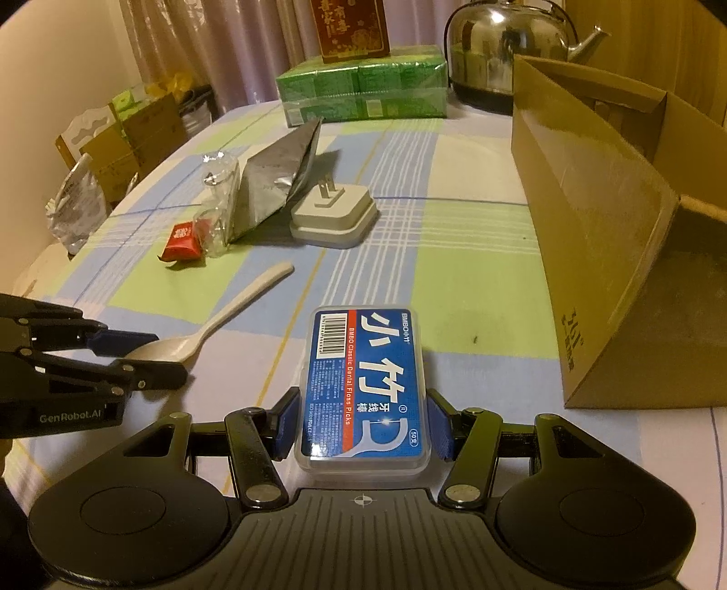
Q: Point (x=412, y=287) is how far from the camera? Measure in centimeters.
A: The camera is 22.8 centimetres from point (x=412, y=287).
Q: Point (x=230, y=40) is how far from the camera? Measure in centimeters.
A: The camera is 106.1 centimetres from point (x=230, y=40).
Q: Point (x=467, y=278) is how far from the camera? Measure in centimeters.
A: The camera is 22.8 centimetres from point (x=467, y=278).
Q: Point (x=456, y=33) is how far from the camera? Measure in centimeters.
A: The camera is 39.9 centimetres from point (x=456, y=33).
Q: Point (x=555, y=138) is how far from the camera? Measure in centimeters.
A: The camera is 16.9 centimetres from point (x=555, y=138).
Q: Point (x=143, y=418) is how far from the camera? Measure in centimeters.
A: The camera is 18.4 centimetres from point (x=143, y=418).
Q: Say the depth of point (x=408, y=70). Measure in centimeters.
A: Approximately 38.6 centimetres.
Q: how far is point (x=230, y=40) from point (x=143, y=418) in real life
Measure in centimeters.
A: My estimate is 162.6 centimetres.
